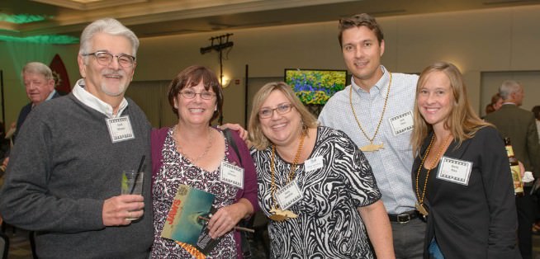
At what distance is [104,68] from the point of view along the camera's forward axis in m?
1.68

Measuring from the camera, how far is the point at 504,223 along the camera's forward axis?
1.72 meters

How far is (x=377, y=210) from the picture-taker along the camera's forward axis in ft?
6.04

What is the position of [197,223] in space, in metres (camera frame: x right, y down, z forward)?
(-0.31, 0.41, 1.85)

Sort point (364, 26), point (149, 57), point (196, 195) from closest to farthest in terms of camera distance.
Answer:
point (196, 195), point (364, 26), point (149, 57)

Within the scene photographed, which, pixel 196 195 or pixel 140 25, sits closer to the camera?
pixel 196 195

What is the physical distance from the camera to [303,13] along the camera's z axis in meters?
9.06

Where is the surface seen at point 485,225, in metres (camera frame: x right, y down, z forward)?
(0.89, 0.40, 1.76)

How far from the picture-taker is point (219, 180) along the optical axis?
6.31 feet

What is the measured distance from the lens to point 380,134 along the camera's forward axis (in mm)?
2189

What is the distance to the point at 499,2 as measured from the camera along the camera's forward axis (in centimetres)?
779

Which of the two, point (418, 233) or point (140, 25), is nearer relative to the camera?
point (418, 233)

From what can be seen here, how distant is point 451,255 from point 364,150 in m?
0.62

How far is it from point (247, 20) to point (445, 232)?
8.72 m

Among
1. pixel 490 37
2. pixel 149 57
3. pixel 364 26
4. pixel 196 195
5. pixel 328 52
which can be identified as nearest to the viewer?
pixel 196 195

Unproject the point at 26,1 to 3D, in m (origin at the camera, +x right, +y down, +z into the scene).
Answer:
(-5.11, -2.70, 8.97)

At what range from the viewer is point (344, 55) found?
229 centimetres

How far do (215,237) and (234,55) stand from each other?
10206 mm

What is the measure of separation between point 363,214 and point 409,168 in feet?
1.48

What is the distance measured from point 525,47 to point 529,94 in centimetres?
95

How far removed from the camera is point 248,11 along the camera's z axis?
8906 millimetres

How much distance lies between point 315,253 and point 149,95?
12609 mm
